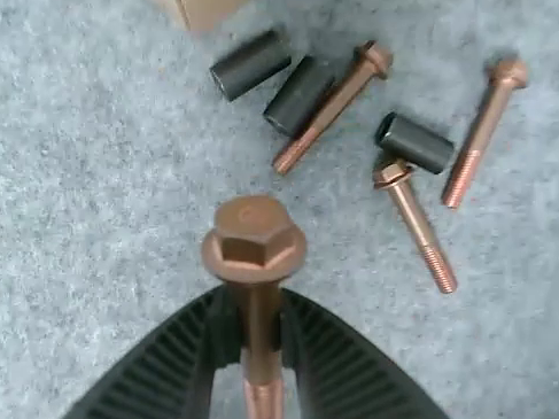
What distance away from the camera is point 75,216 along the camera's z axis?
0.814 ft

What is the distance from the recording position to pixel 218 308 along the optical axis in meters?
0.115

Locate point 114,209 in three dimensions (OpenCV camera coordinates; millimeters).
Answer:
(-79, 0, 250)

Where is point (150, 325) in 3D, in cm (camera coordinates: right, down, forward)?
(-6.4, 5.7, 25.7)

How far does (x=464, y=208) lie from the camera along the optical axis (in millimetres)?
267

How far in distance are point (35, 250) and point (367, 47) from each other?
0.183m

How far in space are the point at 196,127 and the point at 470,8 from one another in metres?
0.146

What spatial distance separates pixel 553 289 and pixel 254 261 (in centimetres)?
23.2

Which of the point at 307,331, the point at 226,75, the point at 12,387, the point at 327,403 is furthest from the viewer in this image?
the point at 12,387

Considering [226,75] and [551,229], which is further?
[551,229]

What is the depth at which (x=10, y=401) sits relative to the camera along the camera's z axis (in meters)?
0.253

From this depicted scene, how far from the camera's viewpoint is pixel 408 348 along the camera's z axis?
10.70 inches

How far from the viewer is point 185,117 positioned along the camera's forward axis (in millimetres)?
248

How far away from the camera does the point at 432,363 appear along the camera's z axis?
0.899ft

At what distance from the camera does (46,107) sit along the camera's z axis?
0.242 m

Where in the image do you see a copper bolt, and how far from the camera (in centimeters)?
(253, 247), 10.3 centimeters

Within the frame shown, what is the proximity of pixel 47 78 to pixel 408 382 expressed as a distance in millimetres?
217

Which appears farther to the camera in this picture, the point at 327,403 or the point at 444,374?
the point at 444,374
